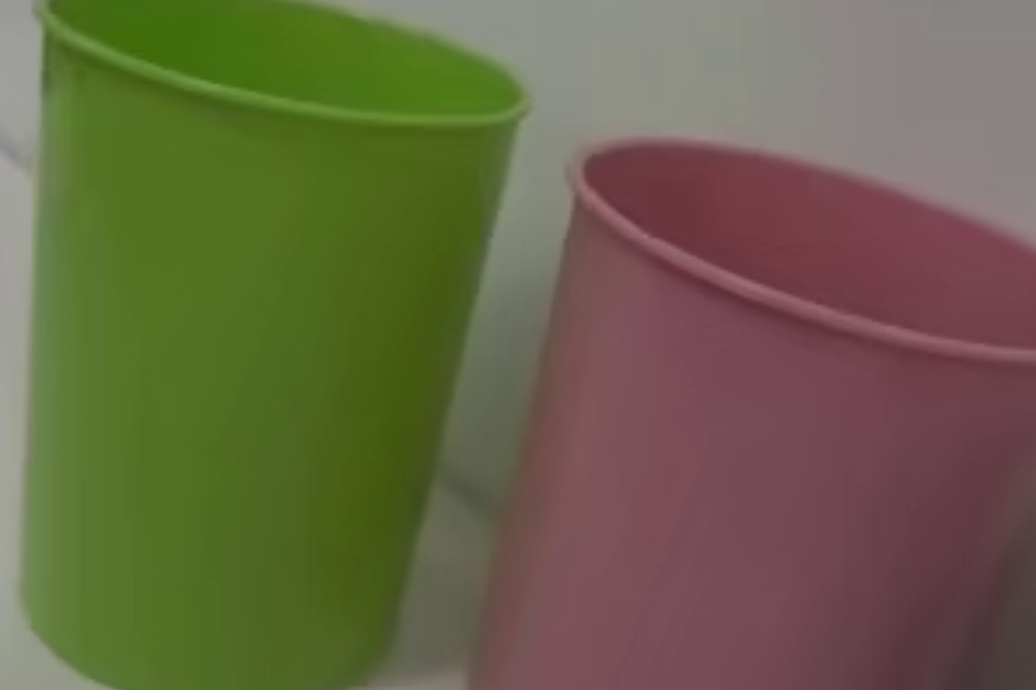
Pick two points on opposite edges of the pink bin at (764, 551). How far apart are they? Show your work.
Actual size ≈ 14.0 cm
Opposite edges: (510, 500), (966, 637)
Size in the image = sqrt((966 - 510)^2 + (637 - 500)^2) = 476 px
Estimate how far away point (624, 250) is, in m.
0.355
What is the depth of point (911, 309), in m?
0.467
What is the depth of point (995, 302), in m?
0.445
